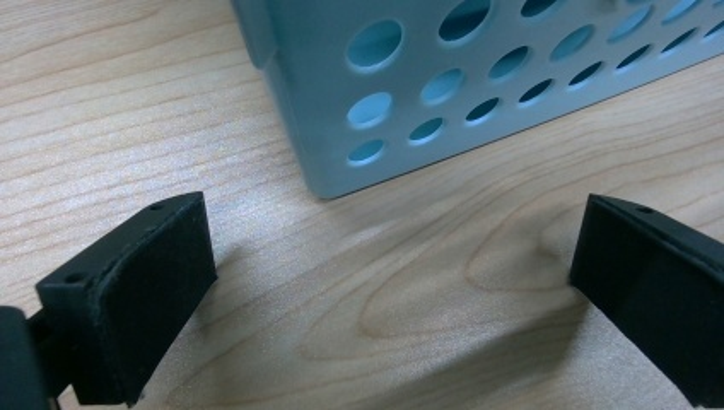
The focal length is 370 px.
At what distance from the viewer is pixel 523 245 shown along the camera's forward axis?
11.4 cm

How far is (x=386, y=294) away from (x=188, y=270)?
5.4 cm

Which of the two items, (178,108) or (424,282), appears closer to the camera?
(424,282)

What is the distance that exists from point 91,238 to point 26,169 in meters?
0.038

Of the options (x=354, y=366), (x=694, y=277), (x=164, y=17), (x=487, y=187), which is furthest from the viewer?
(x=164, y=17)

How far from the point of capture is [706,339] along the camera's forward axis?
0.199 ft

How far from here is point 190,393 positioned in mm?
97

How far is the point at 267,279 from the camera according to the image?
109 mm

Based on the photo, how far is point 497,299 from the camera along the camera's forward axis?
0.354 feet

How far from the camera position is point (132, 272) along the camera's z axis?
0.061 meters

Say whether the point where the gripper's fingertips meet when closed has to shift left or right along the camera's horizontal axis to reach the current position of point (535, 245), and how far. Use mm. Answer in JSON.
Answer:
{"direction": "right", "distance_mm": 44}

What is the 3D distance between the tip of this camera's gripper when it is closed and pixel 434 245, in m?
0.014

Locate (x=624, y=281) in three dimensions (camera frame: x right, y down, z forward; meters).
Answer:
(0.053, 0.015, 0.074)

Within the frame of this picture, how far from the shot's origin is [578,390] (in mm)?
99

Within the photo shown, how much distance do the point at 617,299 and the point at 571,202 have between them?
5.0cm

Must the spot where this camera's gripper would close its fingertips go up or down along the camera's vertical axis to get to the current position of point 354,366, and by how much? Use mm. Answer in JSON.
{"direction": "down", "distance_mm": 36}

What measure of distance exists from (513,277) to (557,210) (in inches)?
1.09

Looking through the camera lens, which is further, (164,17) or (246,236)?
(164,17)

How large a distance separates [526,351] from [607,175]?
6.6 cm

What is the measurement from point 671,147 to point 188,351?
0.553 feet

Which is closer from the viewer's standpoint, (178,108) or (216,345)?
(216,345)

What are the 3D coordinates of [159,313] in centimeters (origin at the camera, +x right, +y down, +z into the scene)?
(-3.8, 2.0, 6.9)

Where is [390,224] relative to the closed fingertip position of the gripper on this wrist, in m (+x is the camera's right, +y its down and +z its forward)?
(-0.001, -0.001, 0.003)

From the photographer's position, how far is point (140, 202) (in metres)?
0.118

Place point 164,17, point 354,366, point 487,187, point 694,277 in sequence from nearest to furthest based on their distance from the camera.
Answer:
point 694,277, point 354,366, point 487,187, point 164,17

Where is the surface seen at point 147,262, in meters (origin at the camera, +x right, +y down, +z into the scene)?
(-0.038, 0.010, 0.065)

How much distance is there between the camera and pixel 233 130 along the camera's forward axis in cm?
12.9
